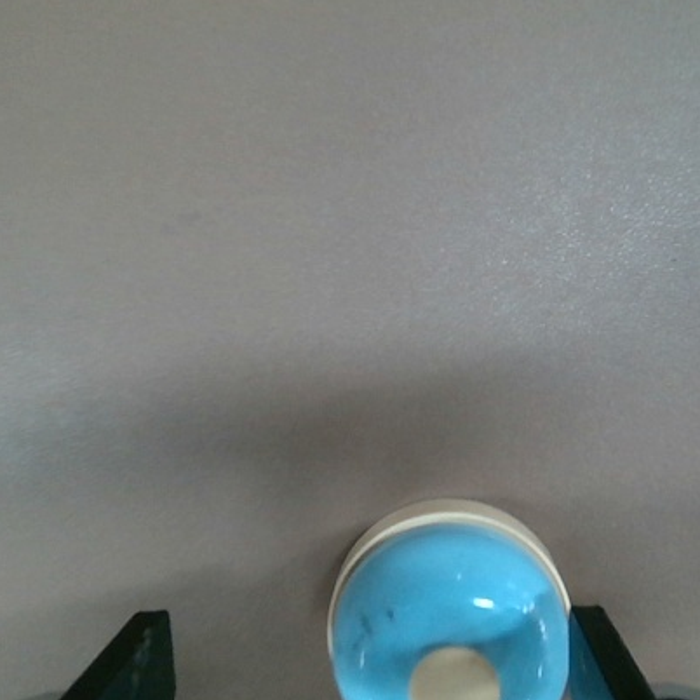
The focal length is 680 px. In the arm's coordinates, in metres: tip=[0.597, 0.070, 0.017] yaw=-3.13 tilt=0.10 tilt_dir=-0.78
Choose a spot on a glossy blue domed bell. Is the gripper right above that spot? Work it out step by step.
Glossy blue domed bell: pixel (450, 655)
Spot straight below the gripper: (370, 620)
Error right in the picture ≈ 0.019 m
Error up in the picture ≈ 0.000 m
Picture right, in the arm's axes = (cos(yaw), sin(yaw)) = (cos(-3.13), sin(-3.13)) = (-1.000, -0.012)
Picture up, in the arm's axes = (-sin(yaw), cos(yaw)) = (0.012, -1.000)
Move = error right × picture right + error up × picture up = 0.019 × (-1.000, -0.012) + 0.000 × (0.012, -1.000) = (-0.019, 0.000) m
Target = tip + move = (0.597, 0.070) + (-0.019, 0.000) = (0.578, 0.070) m
Length of the move = √((-0.019)² + 0.000²) = 0.019 m
Lined up (within 0.02 m)? 0.019 < 0.02, so yes
